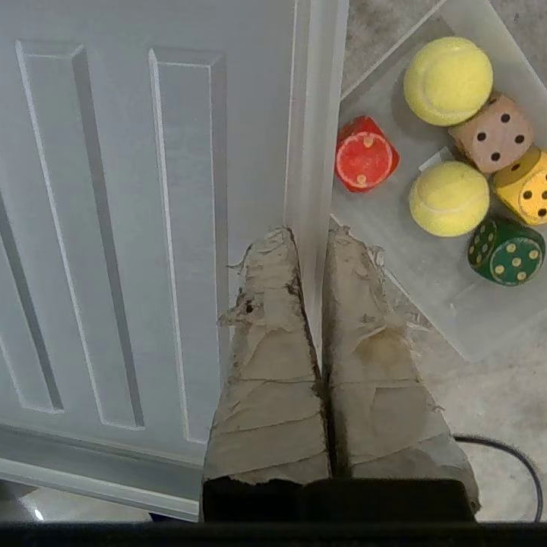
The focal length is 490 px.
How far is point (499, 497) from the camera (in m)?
0.62
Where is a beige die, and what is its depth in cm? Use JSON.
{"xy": [491, 132], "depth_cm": 38.4}
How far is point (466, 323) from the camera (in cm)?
48.3
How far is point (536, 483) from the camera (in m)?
0.61
